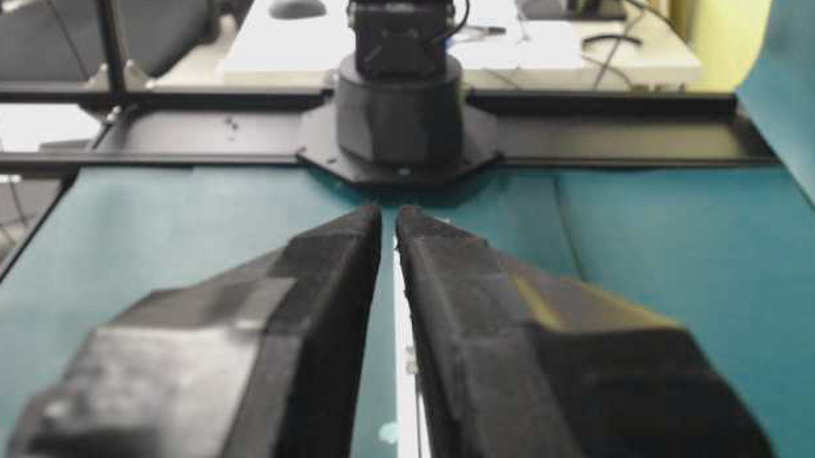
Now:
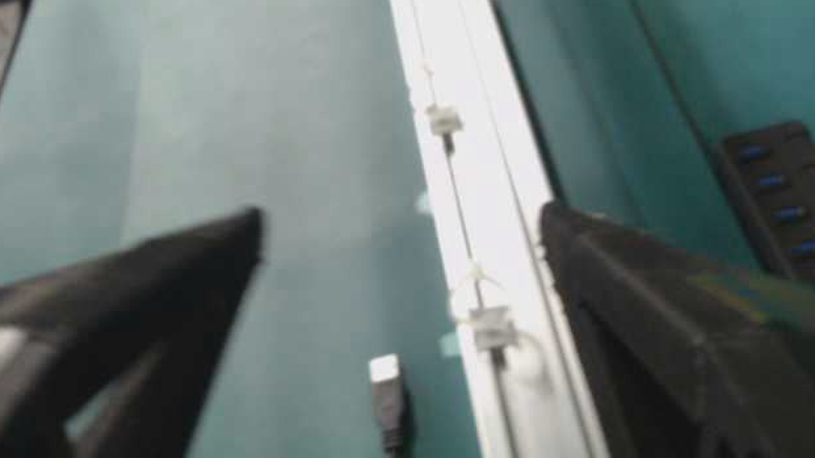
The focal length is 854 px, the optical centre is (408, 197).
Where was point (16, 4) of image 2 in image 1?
[57, 182]
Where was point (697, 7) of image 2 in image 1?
hidden
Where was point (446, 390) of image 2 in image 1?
out of view
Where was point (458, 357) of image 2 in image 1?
out of view
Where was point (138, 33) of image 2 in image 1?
[163, 230]
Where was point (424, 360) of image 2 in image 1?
out of view
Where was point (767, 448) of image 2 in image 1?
on the gripper
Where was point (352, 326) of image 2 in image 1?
out of view
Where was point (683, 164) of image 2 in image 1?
hidden
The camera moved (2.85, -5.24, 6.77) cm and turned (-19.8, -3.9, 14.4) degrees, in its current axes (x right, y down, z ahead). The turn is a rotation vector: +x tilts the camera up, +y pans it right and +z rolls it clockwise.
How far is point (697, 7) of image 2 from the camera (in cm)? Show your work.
In image 1: hidden, so can't triangulate
Estimated depth ≈ 54.0 cm
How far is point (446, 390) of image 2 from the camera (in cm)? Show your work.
In image 1: out of view, so can't triangulate
Estimated depth ≈ 40.4 cm
